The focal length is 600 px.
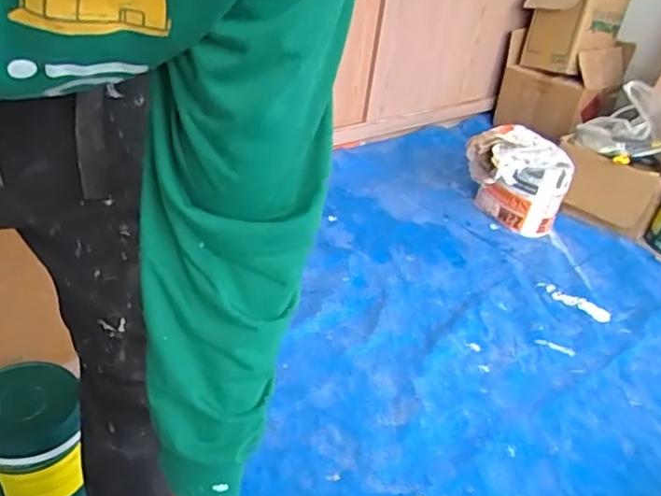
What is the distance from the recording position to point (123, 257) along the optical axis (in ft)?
1.848

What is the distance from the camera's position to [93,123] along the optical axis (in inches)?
21.14

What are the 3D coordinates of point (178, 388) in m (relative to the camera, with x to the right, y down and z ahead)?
(-0.107, 0.100, 0.409)

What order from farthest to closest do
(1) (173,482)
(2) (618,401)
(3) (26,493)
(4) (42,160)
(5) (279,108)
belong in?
(2) (618,401) → (3) (26,493) → (4) (42,160) → (1) (173,482) → (5) (279,108)

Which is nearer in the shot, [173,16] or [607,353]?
[173,16]

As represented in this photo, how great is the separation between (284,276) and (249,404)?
0.362 feet

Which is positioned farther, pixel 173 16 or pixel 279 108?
pixel 279 108

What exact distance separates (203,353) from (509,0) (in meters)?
2.268

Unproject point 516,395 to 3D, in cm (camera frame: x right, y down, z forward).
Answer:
(39.3, 32.0, 128.1)

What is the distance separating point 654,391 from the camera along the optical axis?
1.409 m

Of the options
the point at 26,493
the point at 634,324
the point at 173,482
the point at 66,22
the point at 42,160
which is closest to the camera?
the point at 66,22

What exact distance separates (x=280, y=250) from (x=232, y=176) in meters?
0.065

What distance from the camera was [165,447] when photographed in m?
0.429

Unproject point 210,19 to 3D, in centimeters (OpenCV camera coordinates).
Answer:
(-5.3, -9.7, 26.8)

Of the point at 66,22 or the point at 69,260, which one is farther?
the point at 69,260

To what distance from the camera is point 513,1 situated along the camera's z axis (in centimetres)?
236.9

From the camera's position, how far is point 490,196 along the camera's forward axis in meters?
1.935

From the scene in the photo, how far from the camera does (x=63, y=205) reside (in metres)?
0.540

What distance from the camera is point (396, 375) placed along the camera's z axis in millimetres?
1298

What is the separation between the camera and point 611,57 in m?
2.276

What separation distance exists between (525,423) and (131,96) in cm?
102.7

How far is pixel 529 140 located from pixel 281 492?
1.301m

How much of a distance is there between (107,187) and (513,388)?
1036 millimetres
